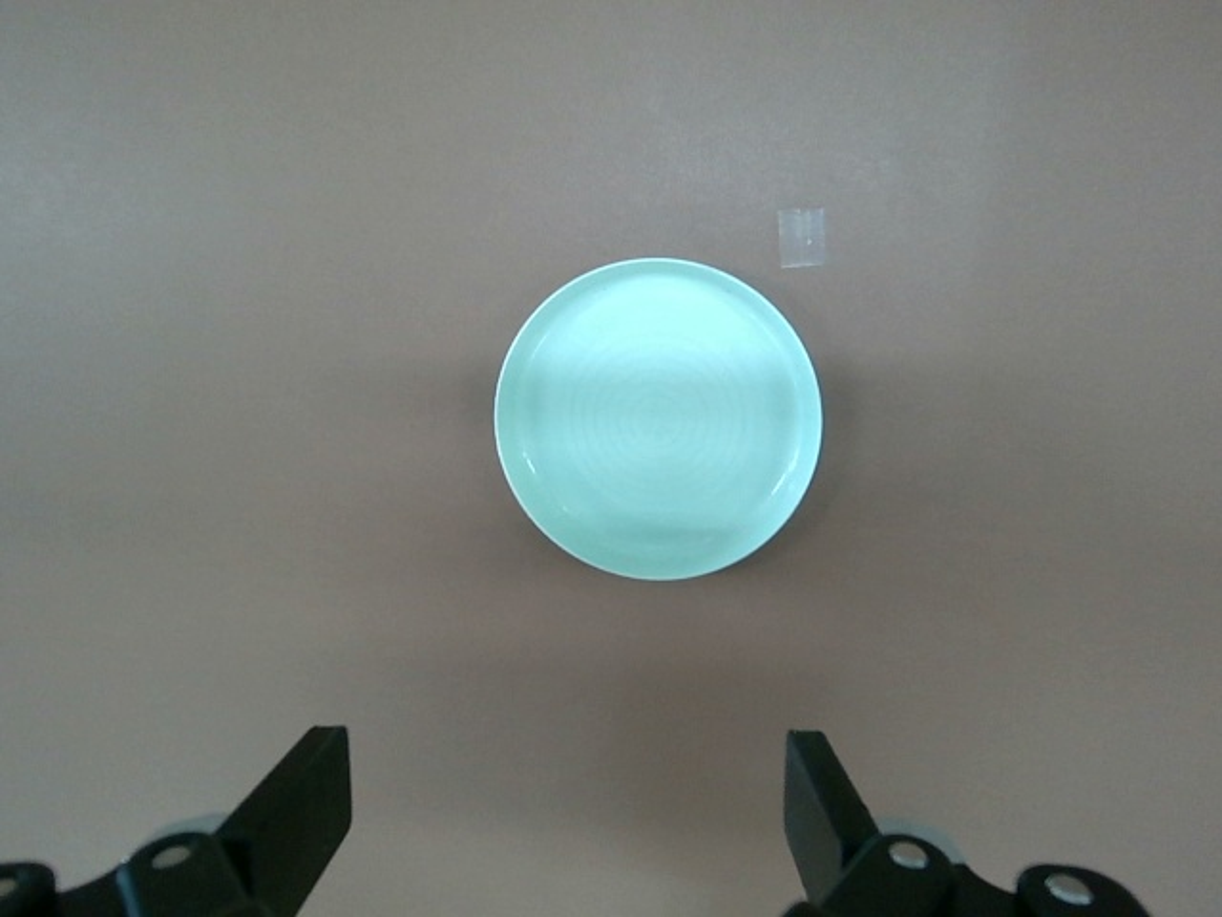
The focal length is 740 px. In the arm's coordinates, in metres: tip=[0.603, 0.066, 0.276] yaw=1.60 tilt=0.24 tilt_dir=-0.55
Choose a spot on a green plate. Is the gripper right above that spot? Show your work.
Green plate: at (659, 421)
Spot straight below the gripper: (663, 435)
Gap right in the image ≈ -0.003 m
Gap up in the image ≈ 0.008 m
Image right, in the arm's axes = (cos(yaw), sin(yaw)) = (cos(1.60), sin(1.60)) = (-0.029, 1.000)
Image up, in the arm's axes = (-sin(yaw), cos(yaw)) = (-1.000, -0.029)
Move = gap right × image right + gap up × image up = -0.003 × (-0.029, 1.000) + 0.008 × (-1.000, -0.029) = (-0.008, -0.003) m
Target = tip + move = (0.603, 0.066) + (-0.008, -0.003) = (0.595, 0.063) m
Distance to move = √((-0.008)² + (-0.003)²) = 0.009 m
Lined up (within 0.02 m)? 0.009 < 0.02, so yes
